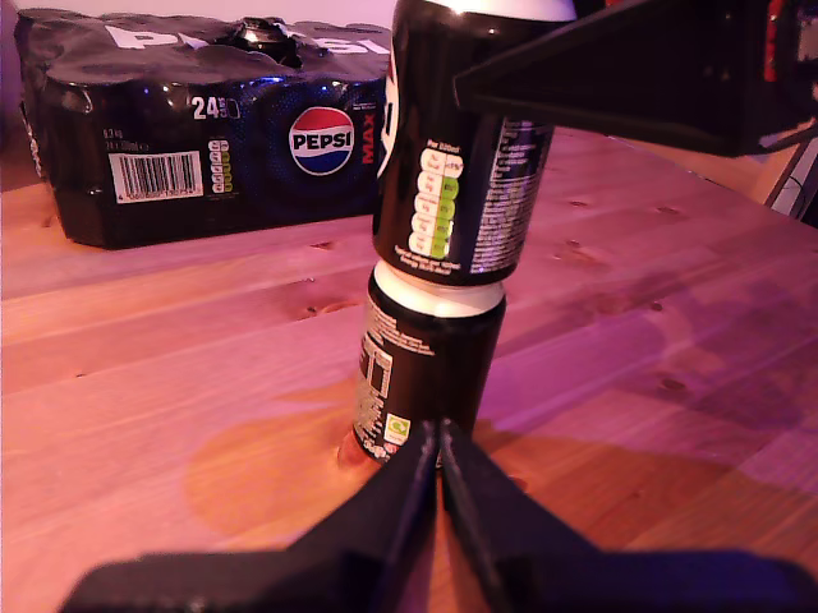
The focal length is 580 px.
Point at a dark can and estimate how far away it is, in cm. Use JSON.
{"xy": [430, 335], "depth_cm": 23.5}
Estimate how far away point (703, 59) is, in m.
0.161
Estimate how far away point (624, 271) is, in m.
0.524
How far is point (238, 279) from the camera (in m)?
0.425
